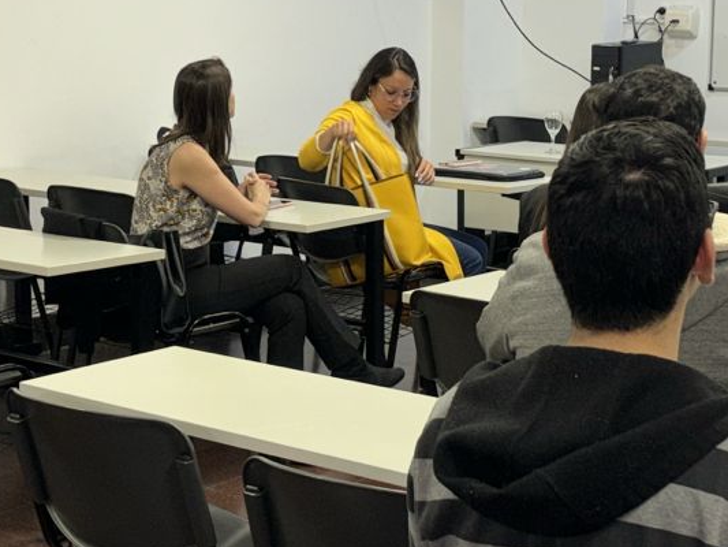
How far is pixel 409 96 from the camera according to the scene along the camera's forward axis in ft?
19.5

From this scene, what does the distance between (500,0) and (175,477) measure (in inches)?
244

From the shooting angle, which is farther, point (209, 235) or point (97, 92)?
point (97, 92)

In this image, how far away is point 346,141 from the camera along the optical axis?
5.79 metres

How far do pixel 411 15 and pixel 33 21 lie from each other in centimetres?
233

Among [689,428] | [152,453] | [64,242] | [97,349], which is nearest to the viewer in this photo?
[689,428]

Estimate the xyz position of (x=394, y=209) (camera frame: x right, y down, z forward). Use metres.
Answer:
(0.11, -0.23, 5.80)

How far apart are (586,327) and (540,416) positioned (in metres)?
0.10

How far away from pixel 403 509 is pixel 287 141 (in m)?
5.58

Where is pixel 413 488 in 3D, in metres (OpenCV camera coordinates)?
(0.05, 0.23, 1.76)

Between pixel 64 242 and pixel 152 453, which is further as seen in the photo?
pixel 64 242

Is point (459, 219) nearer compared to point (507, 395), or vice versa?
point (507, 395)

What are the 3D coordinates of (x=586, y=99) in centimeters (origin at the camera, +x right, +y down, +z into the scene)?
(48, -38, 354)

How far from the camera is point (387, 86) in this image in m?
5.84

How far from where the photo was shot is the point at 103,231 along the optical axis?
5.01 metres

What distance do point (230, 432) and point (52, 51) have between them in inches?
163

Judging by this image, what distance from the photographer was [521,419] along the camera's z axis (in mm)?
1587

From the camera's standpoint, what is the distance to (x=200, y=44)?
7180mm

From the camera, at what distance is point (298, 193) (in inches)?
231

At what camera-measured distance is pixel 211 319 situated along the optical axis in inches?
196

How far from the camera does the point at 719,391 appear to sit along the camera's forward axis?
1.56m

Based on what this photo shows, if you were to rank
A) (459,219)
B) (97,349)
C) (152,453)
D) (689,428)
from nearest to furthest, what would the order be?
1. (689,428)
2. (152,453)
3. (97,349)
4. (459,219)

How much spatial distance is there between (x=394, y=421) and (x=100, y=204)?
2.85m
